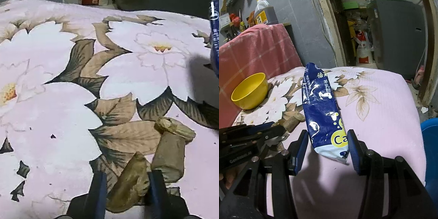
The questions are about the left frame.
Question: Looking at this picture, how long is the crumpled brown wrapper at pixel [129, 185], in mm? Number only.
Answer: 34

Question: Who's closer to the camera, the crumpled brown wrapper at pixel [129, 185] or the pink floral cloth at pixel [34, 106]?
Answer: crumpled brown wrapper

